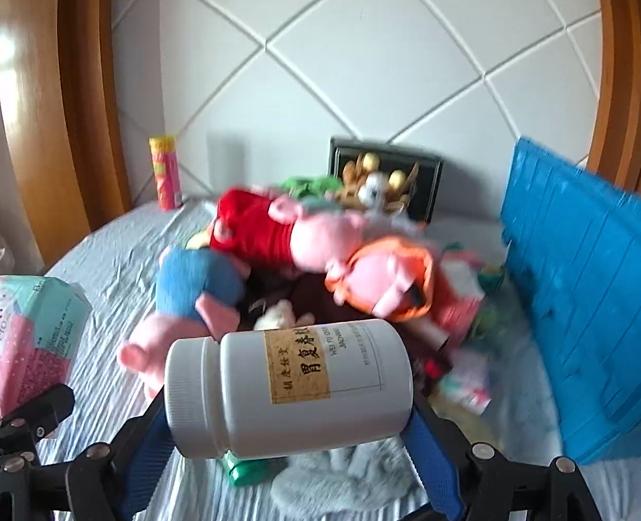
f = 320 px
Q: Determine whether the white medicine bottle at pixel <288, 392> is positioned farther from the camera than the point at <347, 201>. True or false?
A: False.
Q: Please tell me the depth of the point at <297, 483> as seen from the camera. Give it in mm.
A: Roughly 237 mm from the viewpoint.
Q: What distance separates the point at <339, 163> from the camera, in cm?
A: It's roughly 73.4 cm from the lens.
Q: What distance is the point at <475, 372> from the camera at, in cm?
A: Roughly 35.4 cm from the viewpoint.
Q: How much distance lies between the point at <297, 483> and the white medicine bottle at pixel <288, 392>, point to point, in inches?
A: Somewhere around 9.0 in.
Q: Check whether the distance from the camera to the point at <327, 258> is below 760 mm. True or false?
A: True.
